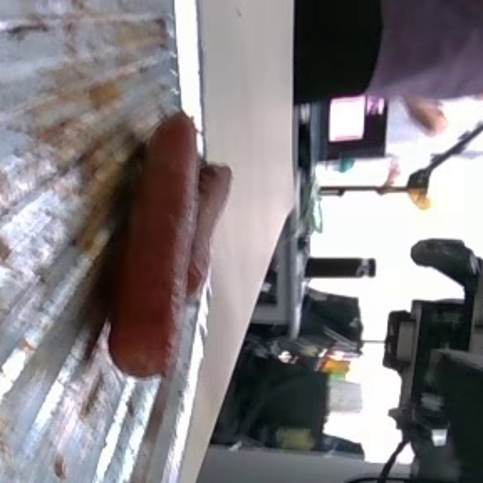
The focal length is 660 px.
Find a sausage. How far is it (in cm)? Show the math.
Position in the image: (153, 270)
Edge pixels: (124, 239), (191, 250)
Apparent size = sqrt((191 - 124)**2 + (250 - 239)**2) = 68 px
Physical size ~ 1.5 cm
Depth = focal length * physical size / apparent size = 660 * 1.5 / 68 = 14.6 cm
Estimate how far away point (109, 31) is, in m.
0.150
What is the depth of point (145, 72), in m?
0.181
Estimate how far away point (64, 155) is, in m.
0.123
